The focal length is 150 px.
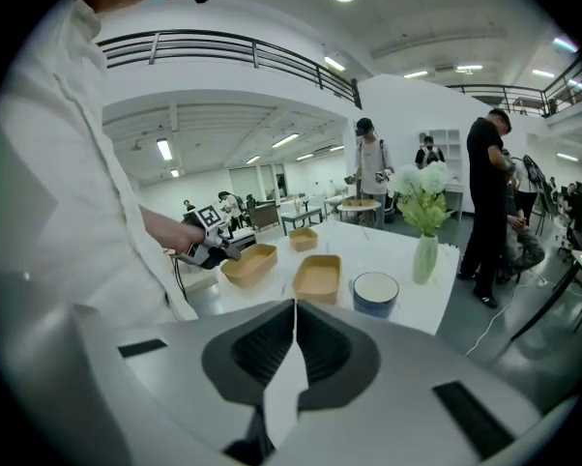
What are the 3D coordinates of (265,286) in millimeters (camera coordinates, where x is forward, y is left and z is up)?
(414, 76, -158)

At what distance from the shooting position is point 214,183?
5.265m

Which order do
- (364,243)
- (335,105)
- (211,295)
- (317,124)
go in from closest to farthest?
(364,243)
(211,295)
(335,105)
(317,124)

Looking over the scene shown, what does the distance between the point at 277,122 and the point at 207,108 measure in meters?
1.722

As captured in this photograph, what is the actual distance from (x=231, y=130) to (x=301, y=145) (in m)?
2.473

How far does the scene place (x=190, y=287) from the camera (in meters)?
2.073

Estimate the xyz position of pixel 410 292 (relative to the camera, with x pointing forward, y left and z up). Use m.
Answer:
(0.272, -0.281, -0.144)

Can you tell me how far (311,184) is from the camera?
512.5 cm

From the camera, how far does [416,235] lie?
191.6cm

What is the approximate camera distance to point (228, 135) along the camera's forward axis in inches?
124.92

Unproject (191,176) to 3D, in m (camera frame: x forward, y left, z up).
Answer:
(4.768, 3.786, 2.115)

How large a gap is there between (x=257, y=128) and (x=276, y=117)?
818mm

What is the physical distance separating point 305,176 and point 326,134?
164.6cm

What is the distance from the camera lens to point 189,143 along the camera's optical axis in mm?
2832

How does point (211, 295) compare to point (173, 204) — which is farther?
point (173, 204)

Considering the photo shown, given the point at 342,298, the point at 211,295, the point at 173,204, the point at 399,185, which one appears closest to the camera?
the point at 399,185

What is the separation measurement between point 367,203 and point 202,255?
159.4 centimetres

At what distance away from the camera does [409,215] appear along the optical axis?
0.887ft

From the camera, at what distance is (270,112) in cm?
253.6

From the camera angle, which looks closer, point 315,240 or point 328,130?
point 315,240

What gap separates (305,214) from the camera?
2.461 metres

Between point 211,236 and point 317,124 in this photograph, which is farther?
point 317,124

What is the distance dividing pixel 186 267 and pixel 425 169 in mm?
3863
